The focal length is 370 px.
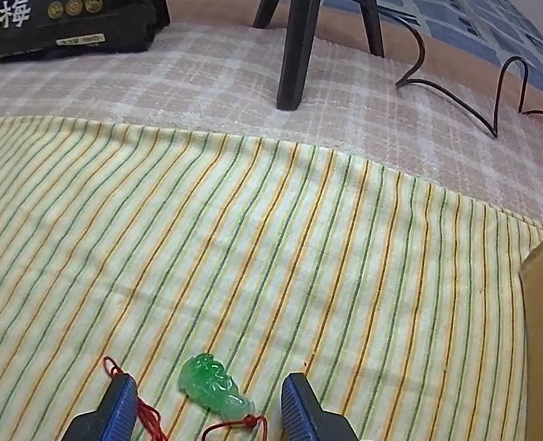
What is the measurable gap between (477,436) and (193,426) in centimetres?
11.3

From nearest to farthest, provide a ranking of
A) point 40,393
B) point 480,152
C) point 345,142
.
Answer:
1. point 40,393
2. point 345,142
3. point 480,152

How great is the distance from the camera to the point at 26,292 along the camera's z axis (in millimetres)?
133

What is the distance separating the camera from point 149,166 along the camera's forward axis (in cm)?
18.4

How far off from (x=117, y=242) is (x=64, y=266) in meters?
0.026

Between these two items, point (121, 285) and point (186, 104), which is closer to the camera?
point (121, 285)

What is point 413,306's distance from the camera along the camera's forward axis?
147mm

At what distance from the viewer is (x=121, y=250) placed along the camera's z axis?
150mm

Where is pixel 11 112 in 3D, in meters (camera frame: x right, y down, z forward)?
(-0.186, -0.091, 0.219)

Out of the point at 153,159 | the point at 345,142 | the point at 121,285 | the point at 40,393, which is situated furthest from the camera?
the point at 345,142

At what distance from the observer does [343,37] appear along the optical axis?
1.029ft

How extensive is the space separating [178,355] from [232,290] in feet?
0.111

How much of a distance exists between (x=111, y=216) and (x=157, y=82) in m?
0.124

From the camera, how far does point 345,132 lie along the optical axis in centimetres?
21.6

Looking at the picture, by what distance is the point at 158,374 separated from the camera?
0.393ft

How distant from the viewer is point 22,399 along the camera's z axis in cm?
10.5

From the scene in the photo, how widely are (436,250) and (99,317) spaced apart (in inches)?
6.07

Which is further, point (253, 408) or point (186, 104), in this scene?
point (186, 104)

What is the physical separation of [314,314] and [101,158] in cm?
13.8

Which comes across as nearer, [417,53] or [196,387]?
[196,387]

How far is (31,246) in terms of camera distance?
14.8 cm

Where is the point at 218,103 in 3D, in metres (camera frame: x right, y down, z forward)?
(-0.031, -0.075, 0.226)

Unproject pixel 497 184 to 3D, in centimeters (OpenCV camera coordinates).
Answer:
(14.9, -3.0, 21.1)
